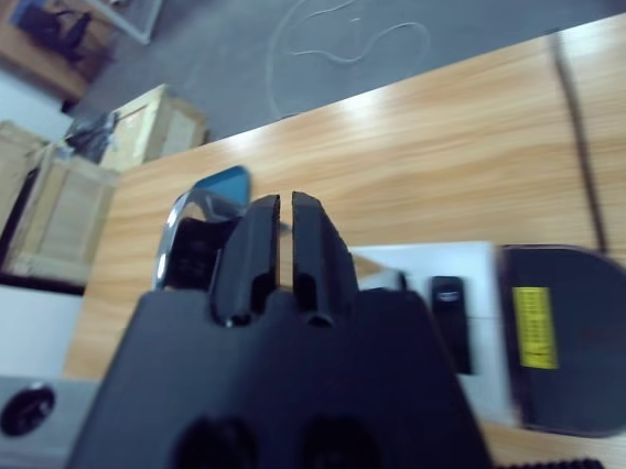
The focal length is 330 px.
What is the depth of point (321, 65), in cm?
172.8
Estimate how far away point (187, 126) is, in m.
1.731
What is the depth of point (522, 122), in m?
0.382
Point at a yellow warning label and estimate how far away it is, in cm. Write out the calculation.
Location: (531, 301)
Edge pixels: (530, 288), (540, 367)
Apparent span = √((540 - 530)² + (367 - 288)²) = 80 px
True span ≈ 4.4 cm
Distance = focal length · true span / apparent span = 330 · 4.4 / 80 = 18.2 cm
